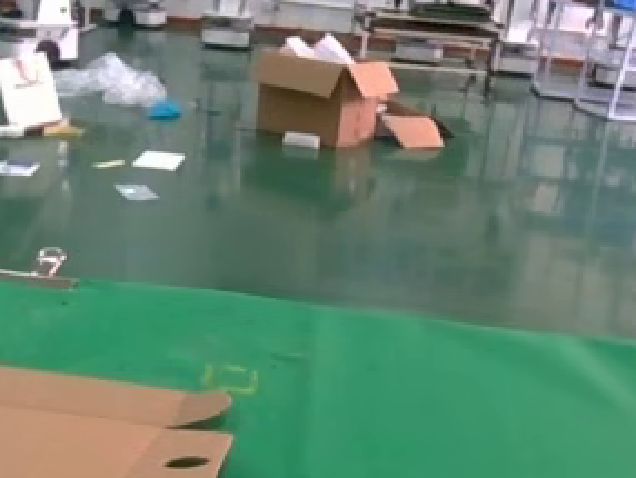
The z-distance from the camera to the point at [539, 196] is 3.95m.
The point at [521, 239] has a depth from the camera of 3.44m.
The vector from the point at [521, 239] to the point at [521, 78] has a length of 2.94m.
